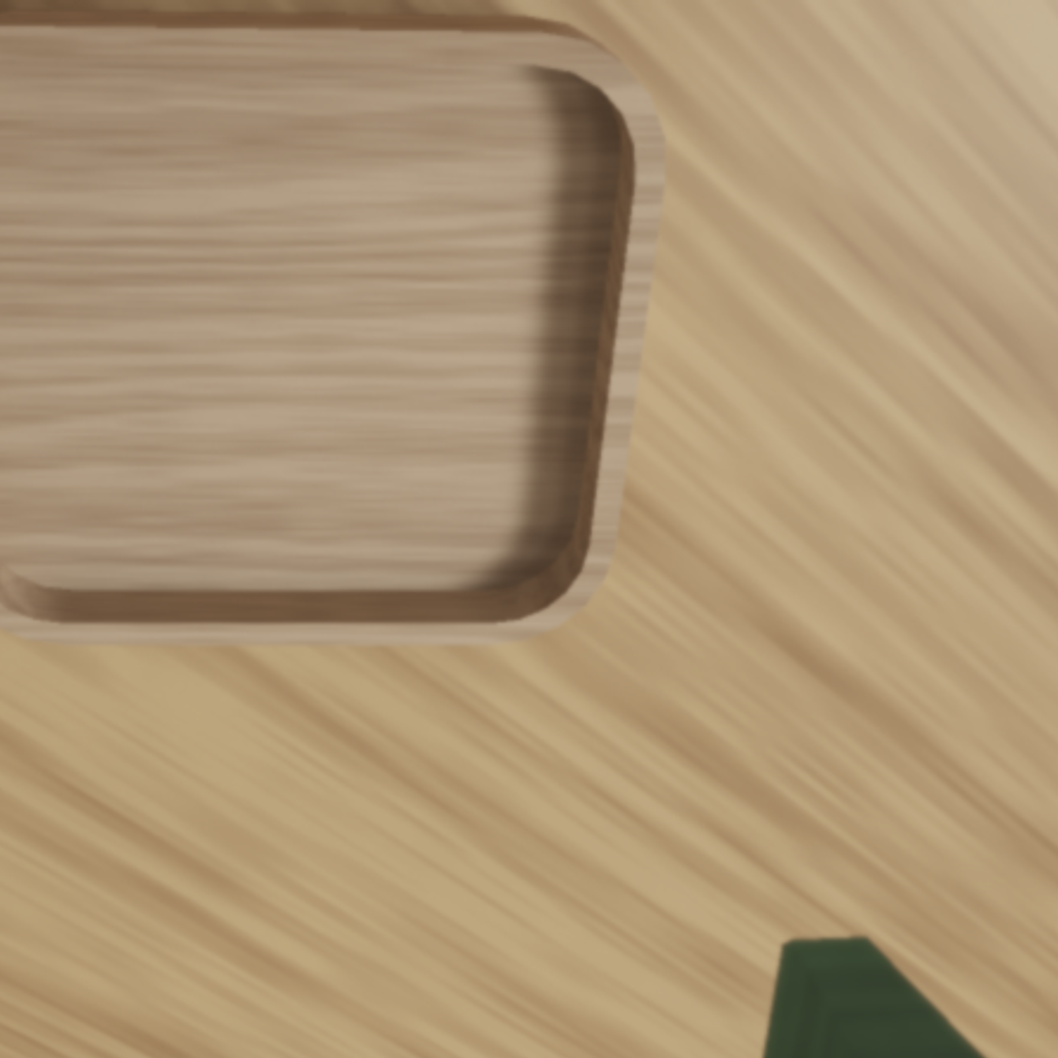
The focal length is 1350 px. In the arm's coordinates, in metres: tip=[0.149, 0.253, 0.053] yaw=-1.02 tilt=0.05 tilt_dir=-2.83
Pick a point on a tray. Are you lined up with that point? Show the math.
Tray: at (271, 320)
Going straight down, the gripper lands at: (320, 367)
Offset right in the picture: about -0.007 m
Offset up in the picture: about 0.008 m
Picture right, in the arm's axes = (cos(yaw), sin(yaw)) = (cos(-1.02), sin(-1.02)) = (0.523, -0.852)
Picture up, in the arm's axes = (-sin(yaw), cos(yaw)) = (0.852, 0.523)
Move = offset right * picture right + offset up * picture up = -0.007 * (0.523, -0.852) + 0.008 * (0.852, 0.523) = (0.003, 0.010) m
New position = tip + move = (0.149, 0.253) + (0.003, 0.010) = (0.152, 0.263) m
Length of the move = sqrt(0.003^2 + 0.010^2) = 0.010 m
Lined up (within 0.02 m)? 0.010 < 0.02, so yes
